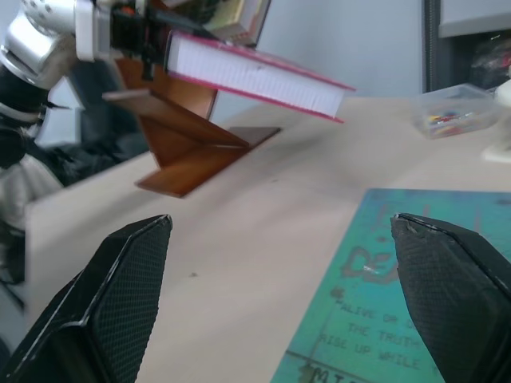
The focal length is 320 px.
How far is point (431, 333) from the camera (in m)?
0.075
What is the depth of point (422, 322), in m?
0.079
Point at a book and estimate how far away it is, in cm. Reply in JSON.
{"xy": [242, 71], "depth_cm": 29.9}
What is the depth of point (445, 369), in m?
0.070
